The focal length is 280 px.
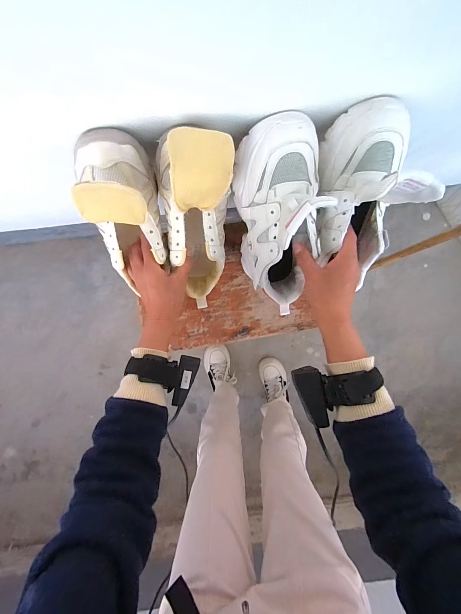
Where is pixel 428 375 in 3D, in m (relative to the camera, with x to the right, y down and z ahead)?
(0.772, 0.268, 1.090)

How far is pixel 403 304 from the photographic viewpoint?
1025mm

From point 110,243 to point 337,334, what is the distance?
307mm

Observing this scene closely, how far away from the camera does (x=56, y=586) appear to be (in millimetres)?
205

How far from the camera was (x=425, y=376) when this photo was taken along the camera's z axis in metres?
1.09

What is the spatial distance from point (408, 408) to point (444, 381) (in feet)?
0.59

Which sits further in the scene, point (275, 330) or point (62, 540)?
point (275, 330)

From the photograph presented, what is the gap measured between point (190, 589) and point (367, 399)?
40.1cm

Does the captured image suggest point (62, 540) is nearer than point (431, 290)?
Yes

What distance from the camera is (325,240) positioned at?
37.6 centimetres

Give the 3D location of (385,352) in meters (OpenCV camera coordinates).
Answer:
(0.583, 0.173, 1.049)

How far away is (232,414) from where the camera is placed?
0.78 m

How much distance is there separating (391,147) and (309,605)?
625mm

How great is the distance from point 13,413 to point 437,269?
1658 mm

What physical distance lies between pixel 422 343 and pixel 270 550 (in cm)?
92.4

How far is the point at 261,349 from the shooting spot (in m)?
1.06

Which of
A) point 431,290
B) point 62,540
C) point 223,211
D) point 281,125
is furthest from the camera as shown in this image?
point 431,290

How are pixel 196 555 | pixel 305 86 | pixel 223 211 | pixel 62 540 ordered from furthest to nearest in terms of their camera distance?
pixel 305 86
pixel 196 555
pixel 223 211
pixel 62 540

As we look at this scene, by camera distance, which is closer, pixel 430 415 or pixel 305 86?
pixel 305 86

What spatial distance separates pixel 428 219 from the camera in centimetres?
99.9

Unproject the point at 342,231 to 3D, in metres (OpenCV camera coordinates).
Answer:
(0.137, -0.093, 0.342)

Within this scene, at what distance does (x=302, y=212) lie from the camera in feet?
0.89

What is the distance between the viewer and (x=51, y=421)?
1054 mm
